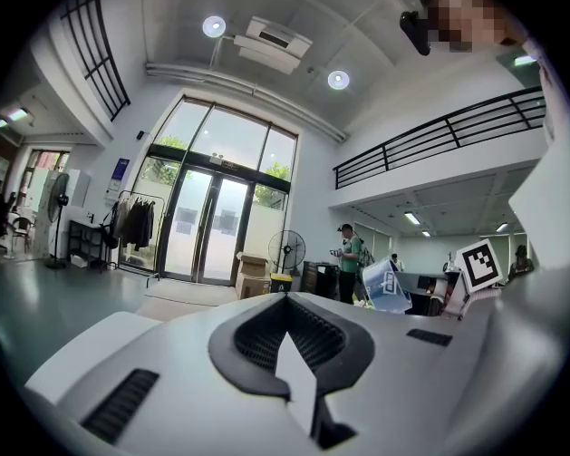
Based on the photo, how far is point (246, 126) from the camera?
10.141ft

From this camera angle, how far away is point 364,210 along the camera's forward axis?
4053 millimetres

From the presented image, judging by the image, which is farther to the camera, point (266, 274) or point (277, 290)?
point (266, 274)

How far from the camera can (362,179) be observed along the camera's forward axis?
296.1 centimetres

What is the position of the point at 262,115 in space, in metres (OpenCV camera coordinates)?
(-0.620, -3.089, 3.112)

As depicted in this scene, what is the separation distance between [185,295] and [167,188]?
2131mm

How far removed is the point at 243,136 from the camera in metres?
3.04

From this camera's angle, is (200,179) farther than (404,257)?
No

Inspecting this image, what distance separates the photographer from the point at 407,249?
506.2cm

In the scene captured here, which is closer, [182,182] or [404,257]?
[182,182]

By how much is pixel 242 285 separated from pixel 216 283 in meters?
0.95

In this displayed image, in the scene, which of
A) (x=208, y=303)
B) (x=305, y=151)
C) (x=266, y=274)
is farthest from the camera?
(x=305, y=151)

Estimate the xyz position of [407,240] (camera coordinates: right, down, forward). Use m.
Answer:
(5.713, 0.599, 5.154)

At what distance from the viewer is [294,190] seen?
3224 millimetres

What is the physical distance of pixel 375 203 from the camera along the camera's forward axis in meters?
3.37

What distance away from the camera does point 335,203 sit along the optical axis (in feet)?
11.35

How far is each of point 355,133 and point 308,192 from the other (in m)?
2.43

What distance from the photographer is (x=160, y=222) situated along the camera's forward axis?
2.13 metres

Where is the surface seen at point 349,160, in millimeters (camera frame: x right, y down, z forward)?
(1771, -1874, 3347)

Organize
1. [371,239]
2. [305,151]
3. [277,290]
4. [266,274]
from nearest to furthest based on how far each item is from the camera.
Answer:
[277,290]
[266,274]
[305,151]
[371,239]

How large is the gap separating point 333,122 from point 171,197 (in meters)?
5.13

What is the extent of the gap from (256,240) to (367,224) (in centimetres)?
384.2

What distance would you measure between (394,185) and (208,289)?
4.10m
